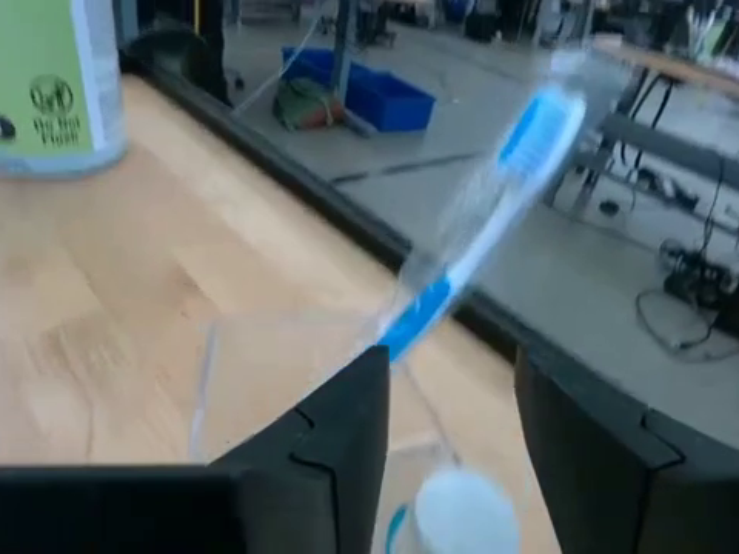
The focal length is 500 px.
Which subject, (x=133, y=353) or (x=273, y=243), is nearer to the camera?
(x=133, y=353)

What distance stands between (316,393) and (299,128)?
2932 millimetres

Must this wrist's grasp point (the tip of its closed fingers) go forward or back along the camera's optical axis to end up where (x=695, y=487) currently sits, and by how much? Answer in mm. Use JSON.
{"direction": "back", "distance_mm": 59}

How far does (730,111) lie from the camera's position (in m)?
2.43

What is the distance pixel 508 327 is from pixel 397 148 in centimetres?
272.2

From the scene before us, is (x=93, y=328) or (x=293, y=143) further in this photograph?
(x=293, y=143)

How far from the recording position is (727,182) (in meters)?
1.96

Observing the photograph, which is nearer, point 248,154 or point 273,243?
point 273,243

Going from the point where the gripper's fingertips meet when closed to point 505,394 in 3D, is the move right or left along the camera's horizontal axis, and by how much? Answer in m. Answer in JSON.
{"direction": "right", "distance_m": 0.055}

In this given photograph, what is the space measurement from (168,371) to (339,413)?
7.55 inches

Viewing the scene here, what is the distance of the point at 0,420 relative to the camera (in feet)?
0.68

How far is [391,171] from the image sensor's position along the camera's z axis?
8.559 feet

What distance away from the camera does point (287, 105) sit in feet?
9.43

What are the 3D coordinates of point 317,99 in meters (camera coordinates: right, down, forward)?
(-0.290, -1.015, 2.866)

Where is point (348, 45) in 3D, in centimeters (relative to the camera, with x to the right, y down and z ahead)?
(-11.3, -130.0, 280.0)

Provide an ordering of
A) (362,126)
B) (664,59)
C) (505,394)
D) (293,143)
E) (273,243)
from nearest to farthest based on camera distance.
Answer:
(505,394) → (273,243) → (664,59) → (293,143) → (362,126)

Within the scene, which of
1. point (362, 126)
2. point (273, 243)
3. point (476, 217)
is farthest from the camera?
point (362, 126)

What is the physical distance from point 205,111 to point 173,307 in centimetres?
26.8

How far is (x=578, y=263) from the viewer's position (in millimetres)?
2141

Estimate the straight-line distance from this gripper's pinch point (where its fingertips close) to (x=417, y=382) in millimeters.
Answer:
156

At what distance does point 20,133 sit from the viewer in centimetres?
33.5

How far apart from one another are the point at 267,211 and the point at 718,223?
242.7 centimetres

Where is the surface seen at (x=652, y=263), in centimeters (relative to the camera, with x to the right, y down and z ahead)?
(134.0, -6.2, 226.2)

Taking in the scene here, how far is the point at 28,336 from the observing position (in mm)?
243

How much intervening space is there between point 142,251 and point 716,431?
1.71 metres

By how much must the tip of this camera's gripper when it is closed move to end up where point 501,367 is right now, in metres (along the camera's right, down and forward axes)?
(0.057, 0.032, 0.170)

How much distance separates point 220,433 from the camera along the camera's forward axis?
21.8cm
